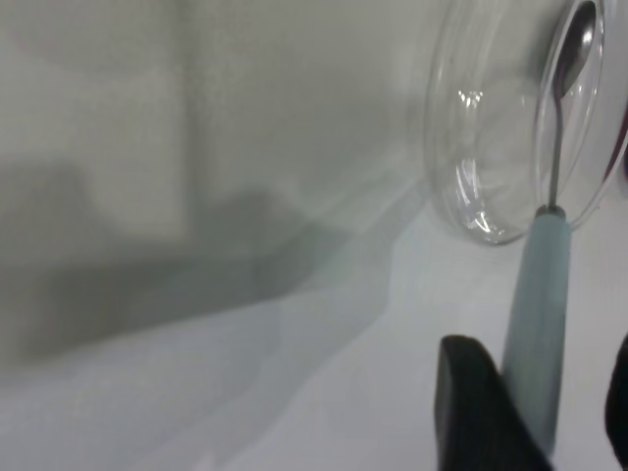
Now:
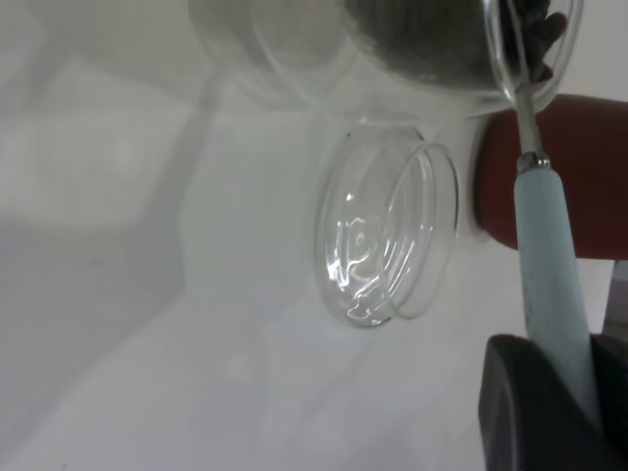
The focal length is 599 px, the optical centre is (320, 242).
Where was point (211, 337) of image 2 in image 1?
[255, 131]
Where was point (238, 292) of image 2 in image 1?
[310, 76]
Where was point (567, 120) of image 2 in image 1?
out of view
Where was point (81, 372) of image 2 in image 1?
[6, 69]
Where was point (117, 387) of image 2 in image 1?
[75, 136]
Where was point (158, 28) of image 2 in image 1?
out of view
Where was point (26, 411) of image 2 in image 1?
out of view
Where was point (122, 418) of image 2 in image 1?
[79, 201]
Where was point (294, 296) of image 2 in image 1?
[390, 133]
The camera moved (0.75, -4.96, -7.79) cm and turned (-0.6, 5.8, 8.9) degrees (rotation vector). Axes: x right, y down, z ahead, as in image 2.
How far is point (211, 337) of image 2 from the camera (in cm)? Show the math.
In image 1: (255, 131)
Lens distortion: small
Without the rotation = (255, 131) rotated by (0.6, -5.8, -8.9) degrees = (175, 139)
Shift in y = 139 − 337 = -198 px
Pixels from centre = 139 − 242 = -103 px
Depth = (focal length × move down − pixels from centre × move ahead) ÷ shift = (599 × (-4.96) − (-103) × (-7.79)) ÷ (-198) = (-2971.04 − 802.37) ÷ (-198) = -3773.41 ÷ (-198) = 19.1 cm
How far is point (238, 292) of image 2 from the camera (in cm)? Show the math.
In image 1: (310, 76)
Lens distortion: small
Without the rotation = (310, 76) rotated by (0.6, -5.8, -8.9) degrees = (223, 76)
Shift in y = 76 − 292 = -216 px
Pixels from centre = 76 − 242 = -166 px
Depth = (focal length × move down − pixels from centre × move ahead) ÷ shift = (599 × (-4.96) − (-166) × (-7.79)) ÷ (-216) = (-2971.04 − 1293.14) ÷ (-216) = -4264.18 ÷ (-216) = 19.7 cm
